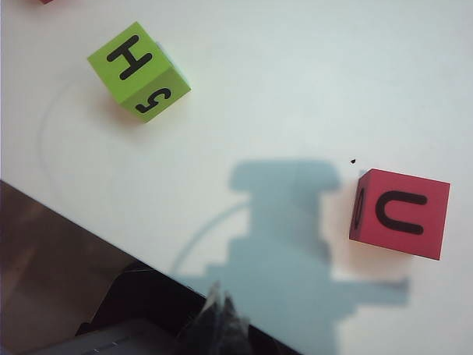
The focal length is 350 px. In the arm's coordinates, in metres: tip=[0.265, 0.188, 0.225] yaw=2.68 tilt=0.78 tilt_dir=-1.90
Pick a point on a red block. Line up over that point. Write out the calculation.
Red block: pixel (400, 208)
Where the gripper would land: (275, 267)
Offset right in the picture ≈ 0.086 m
Offset up in the picture ≈ 0.043 m
Picture right, in the arm's axes = (cos(yaw), sin(yaw)) = (cos(2.68), sin(2.68)) = (-0.895, 0.445)
Picture up, in the arm's axes = (-sin(yaw), cos(yaw)) = (-0.445, -0.895)
Move = offset right * picture right + offset up * picture up = 0.086 * (-0.895, 0.445) + 0.043 * (-0.445, -0.895) = (-0.096, 0.000) m
Goal = tip + move = (0.265, 0.188) + (-0.096, 0.000) = (0.169, 0.188) m
Length of the move = sqrt((-0.096)^2 + 0.000^2) = 0.096 m
Lined up before the move (within 0.02 m)? 0.096 >= 0.02, so no
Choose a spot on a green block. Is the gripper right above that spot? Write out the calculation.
Green block: pixel (135, 70)
Where the gripper would land: (275, 267)
Offset right in the picture ≈ -0.106 m
Offset up in the picture ≈ 0.147 m
Picture right, in the arm's axes = (cos(yaw), sin(yaw)) = (cos(2.68), sin(2.68)) = (-0.895, 0.445)
Picture up, in the arm's axes = (-sin(yaw), cos(yaw)) = (-0.445, -0.895)
Move = offset right * picture right + offset up * picture up = -0.106 * (-0.895, 0.445) + 0.147 * (-0.445, -0.895) = (0.029, -0.179) m
Goal = tip + move = (0.265, 0.188) + (0.029, -0.179) = (0.294, 0.009) m
Length of the move = sqrt(0.029^2 + (-0.179)^2) = 0.181 m
Lined up (within 0.02 m)? 0.181 >= 0.02, so no
